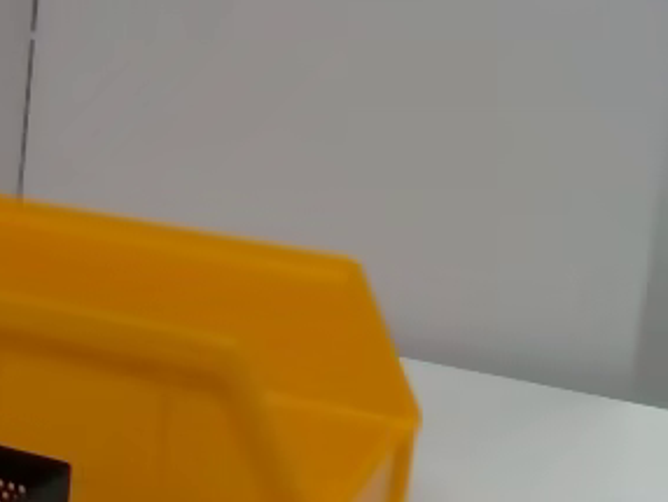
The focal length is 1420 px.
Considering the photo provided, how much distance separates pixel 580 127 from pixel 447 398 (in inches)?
7.10

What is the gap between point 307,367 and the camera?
573mm

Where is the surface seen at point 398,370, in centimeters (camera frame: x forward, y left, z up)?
(56.1, -2.5, -4.7)

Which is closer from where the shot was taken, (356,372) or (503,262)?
(356,372)

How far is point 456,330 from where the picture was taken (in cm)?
88.1

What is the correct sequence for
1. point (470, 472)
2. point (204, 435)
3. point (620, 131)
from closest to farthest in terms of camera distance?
point (204, 435) → point (470, 472) → point (620, 131)

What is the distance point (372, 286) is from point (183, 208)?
13.0 cm

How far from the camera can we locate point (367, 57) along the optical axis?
0.855m

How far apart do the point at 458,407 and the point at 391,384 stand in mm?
232

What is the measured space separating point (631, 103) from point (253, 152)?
0.761 ft

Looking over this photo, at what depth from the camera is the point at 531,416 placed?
78.3 cm

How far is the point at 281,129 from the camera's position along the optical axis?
87.6 cm

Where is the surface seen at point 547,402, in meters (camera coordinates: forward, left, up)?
(0.814, -0.121, -0.086)

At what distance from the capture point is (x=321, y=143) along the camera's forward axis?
0.873 meters

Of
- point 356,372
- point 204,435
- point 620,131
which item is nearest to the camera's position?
point 204,435

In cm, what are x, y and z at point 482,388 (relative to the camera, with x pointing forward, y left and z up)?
(82.4, -8.5, -7.9)

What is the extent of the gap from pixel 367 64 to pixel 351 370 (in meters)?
0.332

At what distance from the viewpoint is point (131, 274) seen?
593mm

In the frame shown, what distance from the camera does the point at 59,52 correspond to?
894 mm

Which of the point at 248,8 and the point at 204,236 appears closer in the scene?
the point at 204,236

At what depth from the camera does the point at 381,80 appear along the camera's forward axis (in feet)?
2.810

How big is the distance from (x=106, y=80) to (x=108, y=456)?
1.523 feet
